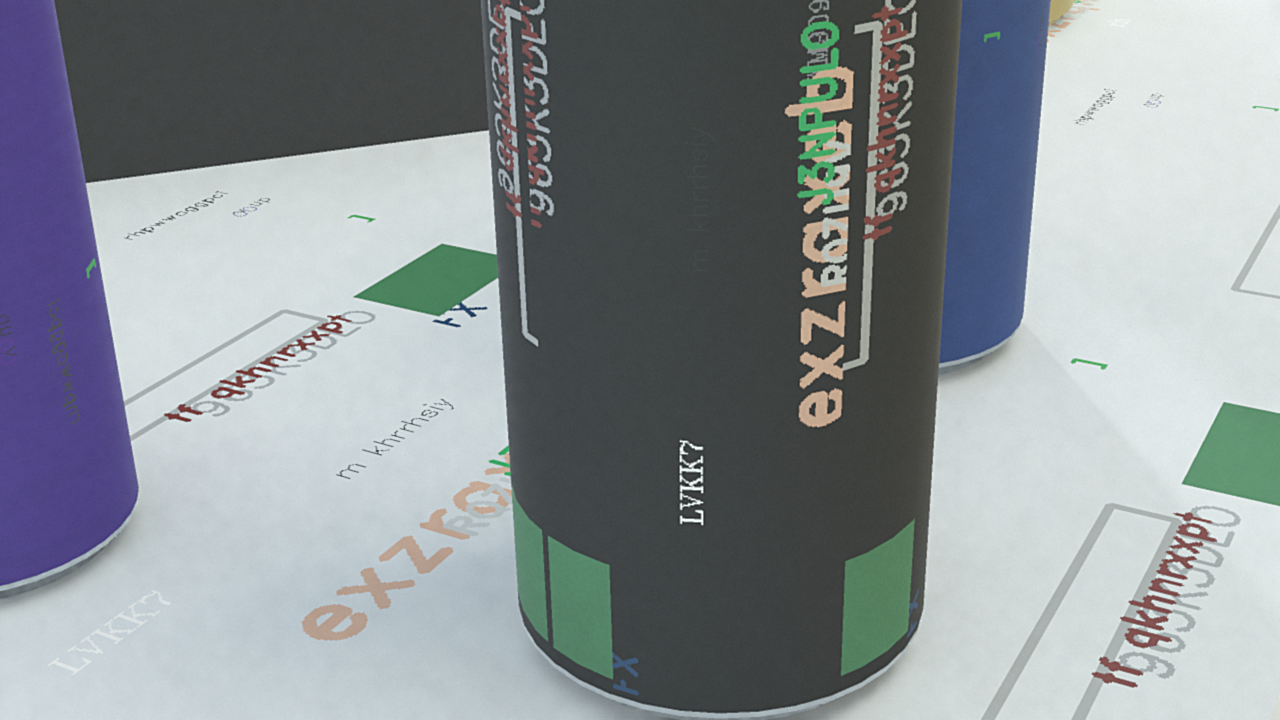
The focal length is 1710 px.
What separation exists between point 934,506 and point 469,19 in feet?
0.794

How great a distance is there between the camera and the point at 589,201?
22.1 cm

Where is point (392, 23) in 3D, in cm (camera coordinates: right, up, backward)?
(-7.0, 9.5, -48.5)

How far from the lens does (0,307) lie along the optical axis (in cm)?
26.8

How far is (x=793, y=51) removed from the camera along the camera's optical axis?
0.208 metres

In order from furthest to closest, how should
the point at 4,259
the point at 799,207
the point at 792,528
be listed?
the point at 4,259 > the point at 792,528 > the point at 799,207

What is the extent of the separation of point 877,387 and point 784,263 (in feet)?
0.086

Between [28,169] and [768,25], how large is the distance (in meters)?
0.126

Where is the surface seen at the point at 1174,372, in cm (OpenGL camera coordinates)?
(11.2, -0.3, -35.7)

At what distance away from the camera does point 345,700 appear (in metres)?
0.264

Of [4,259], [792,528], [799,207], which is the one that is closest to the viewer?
[799,207]

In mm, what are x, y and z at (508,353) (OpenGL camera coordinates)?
(-19, 1, -250)

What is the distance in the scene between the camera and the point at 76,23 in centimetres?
45.6

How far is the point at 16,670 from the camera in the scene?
27.2 cm

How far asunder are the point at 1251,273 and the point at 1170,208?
43mm

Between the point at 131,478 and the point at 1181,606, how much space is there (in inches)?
7.20

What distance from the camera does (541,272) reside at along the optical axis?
233 mm

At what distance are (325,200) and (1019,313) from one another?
0.631 feet

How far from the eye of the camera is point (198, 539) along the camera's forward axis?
0.307 meters

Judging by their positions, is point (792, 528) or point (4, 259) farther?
point (4, 259)

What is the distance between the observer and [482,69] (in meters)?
0.499

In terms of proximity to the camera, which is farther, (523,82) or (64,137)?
(64,137)
